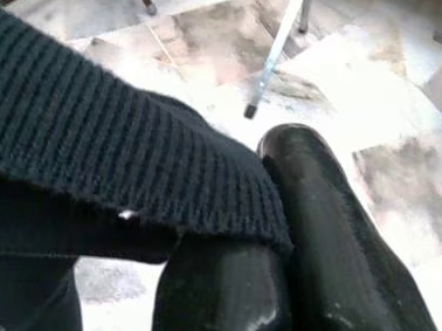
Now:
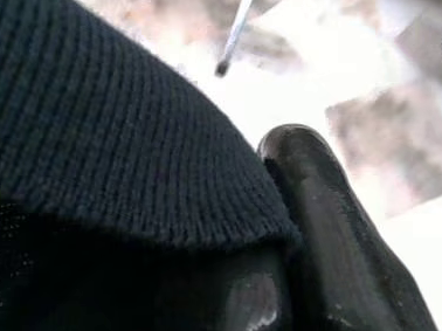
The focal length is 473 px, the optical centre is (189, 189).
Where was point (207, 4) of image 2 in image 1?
[238, 48]
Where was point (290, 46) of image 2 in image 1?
[318, 91]
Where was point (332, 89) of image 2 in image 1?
[359, 134]
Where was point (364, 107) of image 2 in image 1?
[390, 153]
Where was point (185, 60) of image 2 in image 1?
[215, 100]
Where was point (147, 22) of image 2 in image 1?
[180, 63]
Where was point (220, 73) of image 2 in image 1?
[249, 114]
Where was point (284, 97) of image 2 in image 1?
hidden
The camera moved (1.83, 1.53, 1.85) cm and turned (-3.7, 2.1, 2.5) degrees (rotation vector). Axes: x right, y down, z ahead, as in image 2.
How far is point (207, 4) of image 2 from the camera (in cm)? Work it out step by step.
Match in image 1: (238, 48)
Lens distortion: small
Corrected for the turn = (238, 48) rotated by (3.7, -2.1, -2.5) degrees = (214, 13)
Parallax in y = 13 − 4 = 9 px, too small to triangulate
Estimated depth ≈ 114.7 cm
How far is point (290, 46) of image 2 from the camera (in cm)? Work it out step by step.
Match in image 1: (318, 91)
Lens distortion: small
Corrected for the turn = (318, 91) rotated by (3.7, -2.1, -2.5) degrees = (296, 54)
Parallax in y = 54 − 46 = 8 px, too small to triangulate
Estimated depth ≈ 111.6 cm
